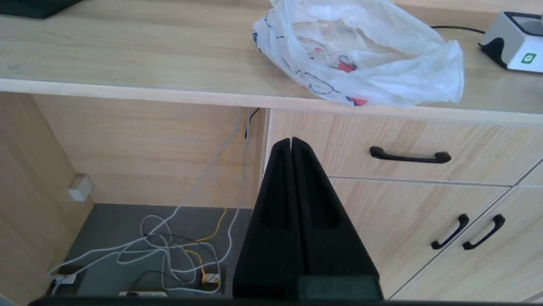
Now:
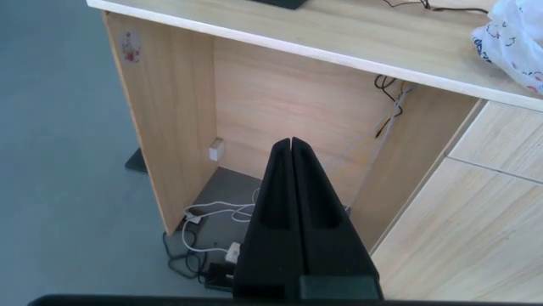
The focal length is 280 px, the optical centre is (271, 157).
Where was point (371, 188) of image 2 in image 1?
[253, 193]
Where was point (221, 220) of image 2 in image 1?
[103, 269]
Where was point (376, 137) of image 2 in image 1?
[247, 137]
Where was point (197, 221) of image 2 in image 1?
[72, 280]
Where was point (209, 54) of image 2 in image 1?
hidden
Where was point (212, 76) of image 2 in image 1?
[33, 106]
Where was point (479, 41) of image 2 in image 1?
[256, 35]
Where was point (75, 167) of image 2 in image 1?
out of view
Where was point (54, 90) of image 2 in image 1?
out of view
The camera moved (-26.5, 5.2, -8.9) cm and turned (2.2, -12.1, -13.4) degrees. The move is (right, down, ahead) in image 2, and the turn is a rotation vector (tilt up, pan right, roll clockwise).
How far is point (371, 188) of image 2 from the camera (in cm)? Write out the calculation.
Same point in image 1: (253, 193)
Lens distortion: small
Corrected for the turn = (253, 193) rotated by (-2.2, 12.1, 13.4) degrees = (303, 206)
Parallax in x = 303 - 371 = -68 px
Pixels from centre = 303 - 271 = 32 px
Depth = (focal length * move right - pixels from centre * move ahead) / parallax = (280 * (-26.5) - 32 * (-8.9)) / (-68) = (-7420 - (-284.8)) / (-68) = -7135.2 / (-68) = 104.9 cm
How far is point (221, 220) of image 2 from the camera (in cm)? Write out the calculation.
Same point in image 1: (103, 269)
Lens distortion: small
Corrected for the turn = (103, 269) rotated by (-2.2, 12.1, 13.4) degrees = (154, 237)
Parallax in x = 154 - 221 = -67 px
Pixels from centre = 154 - 271 = -117 px
Depth = (focal length * move right - pixels from centre * move ahead) / parallax = (280 * (-26.5) - (-117) * (-8.9)) / (-67) = (-7420 - 1041.3) / (-67) = -8461.3 / (-67) = 126.3 cm
